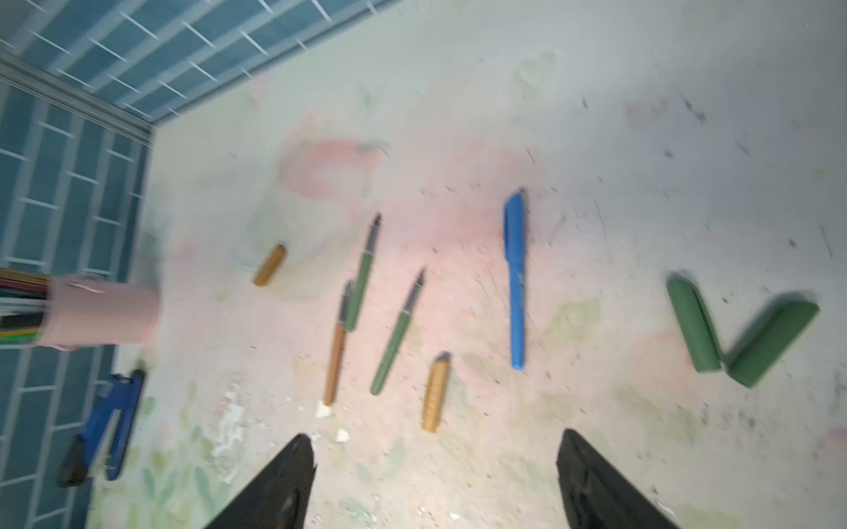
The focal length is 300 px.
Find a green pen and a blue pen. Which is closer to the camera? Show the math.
Green pen: at (404, 318), depth: about 29.2 cm
Blue pen: at (513, 212), depth: about 26.1 cm
Depths: 26.1 < 29.2
Answer: blue pen
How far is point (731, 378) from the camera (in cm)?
19.2
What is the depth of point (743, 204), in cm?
20.5
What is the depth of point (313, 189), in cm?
39.2
